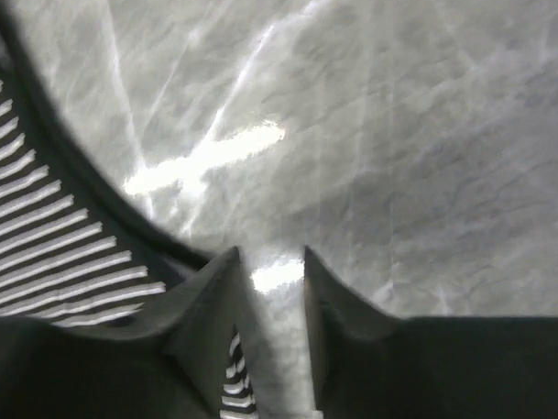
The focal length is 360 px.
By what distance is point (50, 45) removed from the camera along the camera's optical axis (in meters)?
0.17

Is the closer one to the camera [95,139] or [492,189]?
[492,189]

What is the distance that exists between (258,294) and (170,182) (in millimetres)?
72

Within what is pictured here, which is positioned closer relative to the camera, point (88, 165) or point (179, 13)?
point (179, 13)

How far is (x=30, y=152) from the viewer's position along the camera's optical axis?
0.19 m

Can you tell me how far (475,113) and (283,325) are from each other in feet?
0.43

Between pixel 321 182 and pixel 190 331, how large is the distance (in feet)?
0.34

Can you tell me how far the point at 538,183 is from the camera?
5.60 inches

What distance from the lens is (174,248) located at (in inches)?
7.43

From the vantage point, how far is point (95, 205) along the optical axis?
0.19 meters

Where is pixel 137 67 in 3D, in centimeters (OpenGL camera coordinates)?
(-6.5, 6.6, -16.7)

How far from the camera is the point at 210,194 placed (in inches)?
6.92

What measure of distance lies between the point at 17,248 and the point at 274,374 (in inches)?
6.60

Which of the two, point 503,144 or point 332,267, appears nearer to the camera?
point 503,144

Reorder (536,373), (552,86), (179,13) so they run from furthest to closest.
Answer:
(179,13) > (552,86) > (536,373)

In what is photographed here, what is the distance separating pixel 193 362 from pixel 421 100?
0.13 meters

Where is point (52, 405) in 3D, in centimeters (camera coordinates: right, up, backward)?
(-2.2, -1.9, -3.4)

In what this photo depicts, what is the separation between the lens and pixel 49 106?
7.21 inches

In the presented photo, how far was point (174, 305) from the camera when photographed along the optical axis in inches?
3.41

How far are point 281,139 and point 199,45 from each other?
55mm

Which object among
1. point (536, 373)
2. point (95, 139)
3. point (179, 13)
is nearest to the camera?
point (536, 373)

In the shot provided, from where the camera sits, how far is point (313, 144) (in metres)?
0.16

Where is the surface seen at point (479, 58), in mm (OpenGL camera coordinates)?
(77, 58, -136)
